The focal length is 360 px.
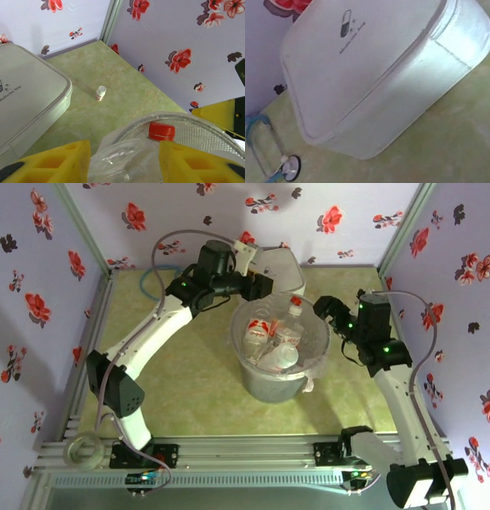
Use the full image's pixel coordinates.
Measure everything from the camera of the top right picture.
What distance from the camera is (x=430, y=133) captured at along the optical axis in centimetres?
42.9

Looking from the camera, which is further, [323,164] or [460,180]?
[323,164]

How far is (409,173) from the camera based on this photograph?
1.411 feet

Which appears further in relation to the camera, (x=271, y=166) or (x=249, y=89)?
(x=249, y=89)

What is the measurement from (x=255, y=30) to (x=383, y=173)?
1.107ft

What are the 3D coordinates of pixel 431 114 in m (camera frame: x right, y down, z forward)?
(0.079, 0.028, 0.437)

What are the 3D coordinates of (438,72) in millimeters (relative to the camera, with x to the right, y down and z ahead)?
(78, -20, 398)

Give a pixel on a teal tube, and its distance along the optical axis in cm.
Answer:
(250, 123), 74.6 cm

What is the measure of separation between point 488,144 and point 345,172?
22.1 cm

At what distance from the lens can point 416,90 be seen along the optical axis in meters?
0.407

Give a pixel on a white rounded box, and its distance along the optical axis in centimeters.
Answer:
(378, 45), 40.9 centimeters

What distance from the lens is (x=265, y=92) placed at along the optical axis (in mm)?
746

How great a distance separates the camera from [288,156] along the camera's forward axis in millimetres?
621

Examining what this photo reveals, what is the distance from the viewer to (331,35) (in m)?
0.486

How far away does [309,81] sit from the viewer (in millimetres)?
485

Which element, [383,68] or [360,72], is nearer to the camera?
[383,68]

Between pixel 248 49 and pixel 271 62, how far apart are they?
5.2 centimetres

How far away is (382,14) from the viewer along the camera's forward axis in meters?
0.420

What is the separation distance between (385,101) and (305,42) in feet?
0.602
